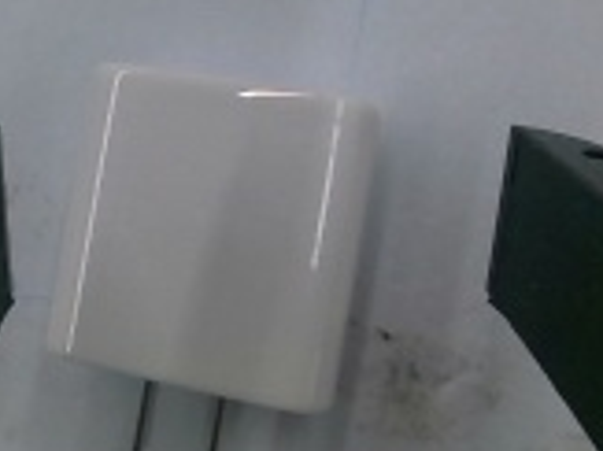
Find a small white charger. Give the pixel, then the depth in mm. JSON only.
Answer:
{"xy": [220, 234], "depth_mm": 126}

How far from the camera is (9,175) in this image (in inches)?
6.08

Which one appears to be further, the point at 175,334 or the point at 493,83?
the point at 493,83

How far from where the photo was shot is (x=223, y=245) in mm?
125

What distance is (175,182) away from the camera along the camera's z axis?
0.414ft

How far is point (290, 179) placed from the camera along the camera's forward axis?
0.125 metres

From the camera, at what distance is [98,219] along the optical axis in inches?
5.03

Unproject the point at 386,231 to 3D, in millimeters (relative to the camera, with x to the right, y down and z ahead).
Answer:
(15, 1, 150)

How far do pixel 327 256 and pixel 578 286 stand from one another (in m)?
0.040

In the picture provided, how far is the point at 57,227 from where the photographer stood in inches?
6.05

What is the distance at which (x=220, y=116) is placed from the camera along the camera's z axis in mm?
126

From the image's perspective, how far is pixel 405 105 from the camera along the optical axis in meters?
0.149

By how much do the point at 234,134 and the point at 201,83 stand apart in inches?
0.40

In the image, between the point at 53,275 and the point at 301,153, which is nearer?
the point at 301,153

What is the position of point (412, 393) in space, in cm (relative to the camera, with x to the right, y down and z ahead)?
(1.9, 3.0, 15.0)

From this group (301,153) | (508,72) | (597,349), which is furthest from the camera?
(508,72)

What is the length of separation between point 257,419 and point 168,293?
38mm
